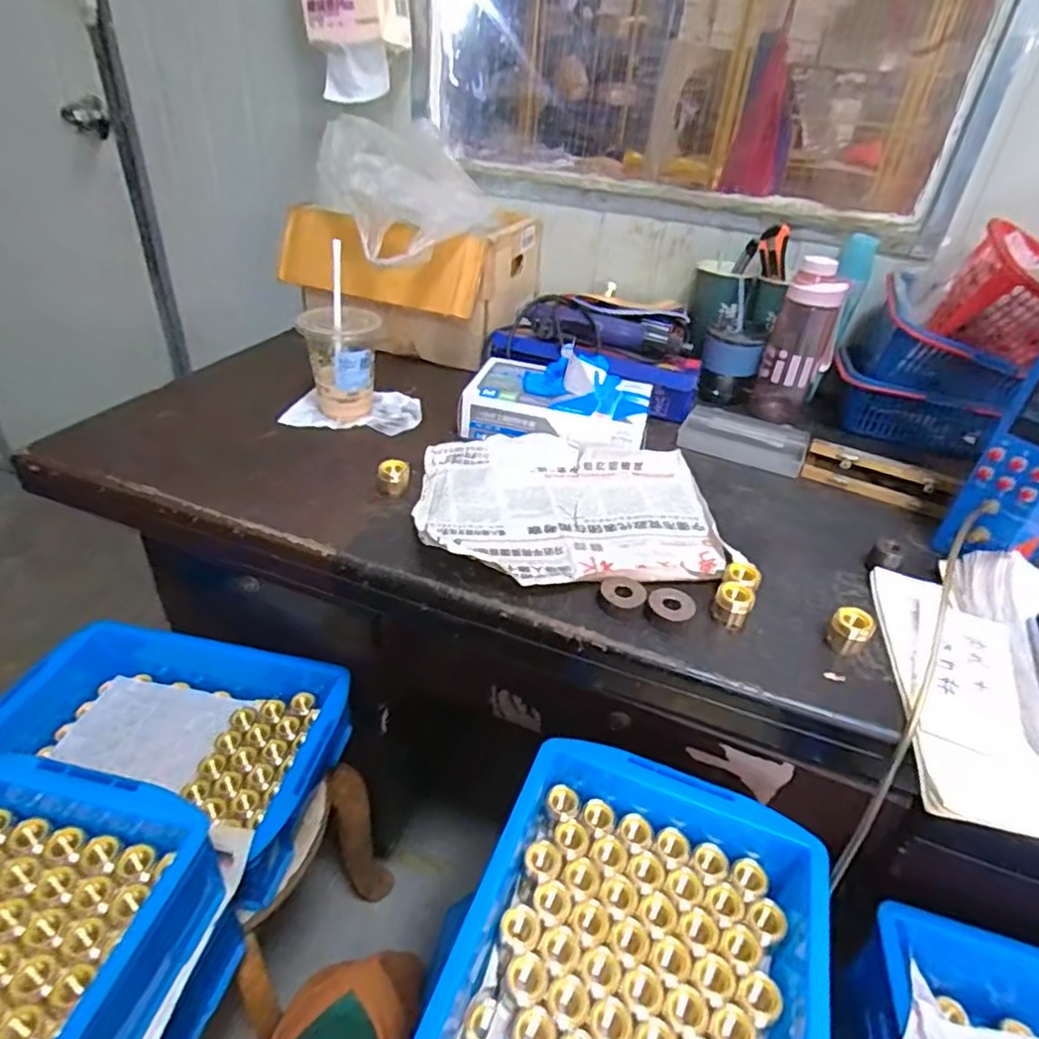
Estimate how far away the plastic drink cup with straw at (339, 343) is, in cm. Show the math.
Endpoints: (332, 242), (373, 399)
Real span ≈ 19.8 cm
Apparent span = √((373 − 332)² + (399 − 242)²) = 162 px
Focal length ≈ 640 px
Depth = focal length × real span ÷ apparent span = 640 × 19.8 ÷ 162 = 78.2 cm
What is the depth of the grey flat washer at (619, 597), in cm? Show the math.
Endpoints: (598, 595), (647, 595)
Real span ≈ 4.4 cm
Apparent span = 647 − 598 = 49 px
Depth = focal length × real span ÷ apparent span = 640 × 4.4 ÷ 49 = 57.5 cm
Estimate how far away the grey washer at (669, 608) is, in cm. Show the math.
Endpoints: (646, 606), (697, 606)
Real span ≈ 4.4 cm
Apparent span = 697 − 646 = 51 px
Depth = focal length × real span ÷ apparent span = 640 × 4.4 ÷ 51 = 55.2 cm
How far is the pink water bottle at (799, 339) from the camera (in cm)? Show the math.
Endpoints: (828, 257), (773, 423)
Real span ≈ 23.7 cm
Apparent span = √((828 − 773)² + (423 − 257)²) = 175 px
Depth = focal length × real span ÷ apparent span = 640 × 23.7 ÷ 175 = 86.7 cm
